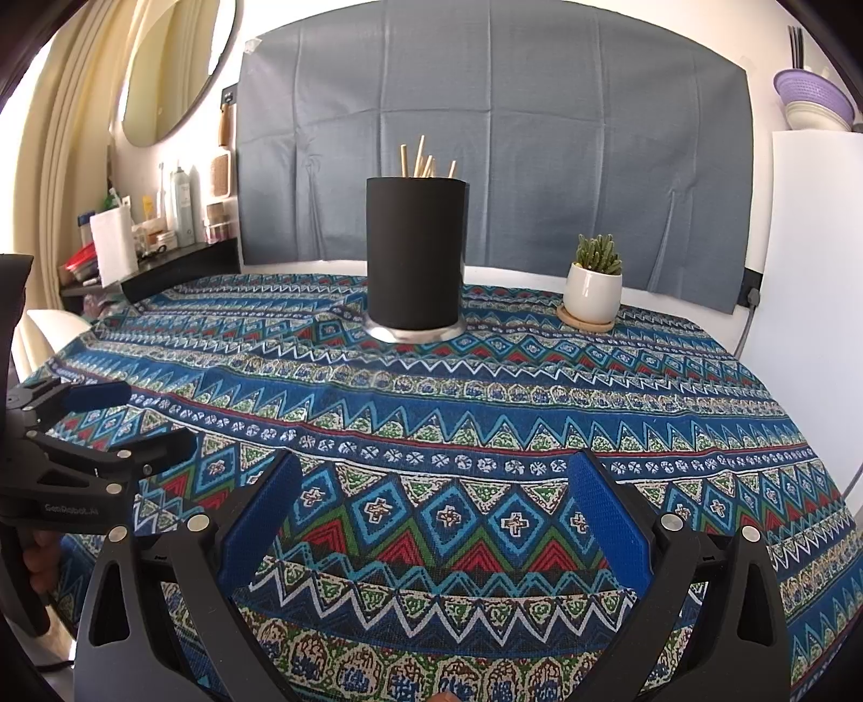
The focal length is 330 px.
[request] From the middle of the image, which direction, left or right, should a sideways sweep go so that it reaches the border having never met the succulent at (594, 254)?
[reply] left
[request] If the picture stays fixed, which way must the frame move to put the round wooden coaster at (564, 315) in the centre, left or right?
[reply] right
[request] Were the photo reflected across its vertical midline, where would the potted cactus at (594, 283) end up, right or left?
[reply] left
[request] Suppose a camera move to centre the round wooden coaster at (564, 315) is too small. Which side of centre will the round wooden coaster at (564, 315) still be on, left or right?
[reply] right
